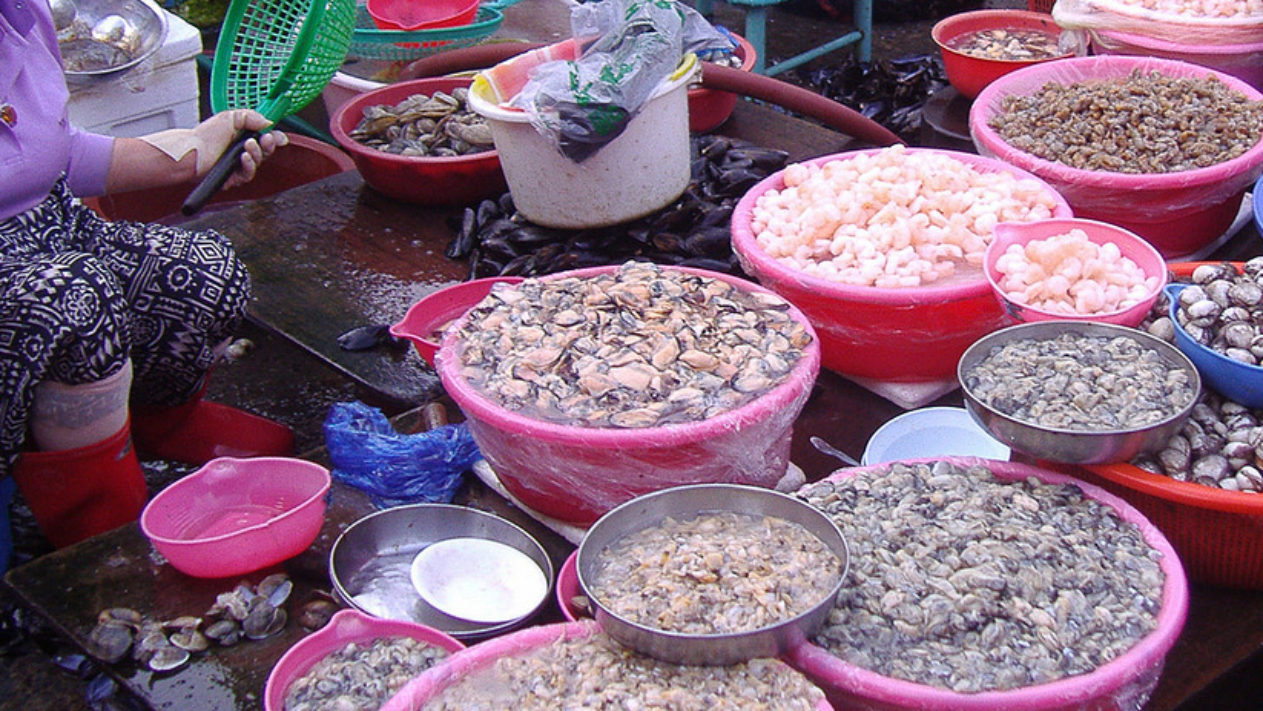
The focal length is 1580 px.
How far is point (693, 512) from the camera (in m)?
1.919
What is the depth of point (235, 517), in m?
2.410
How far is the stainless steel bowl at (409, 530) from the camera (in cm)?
224.8
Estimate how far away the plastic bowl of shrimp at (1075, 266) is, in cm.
246.1
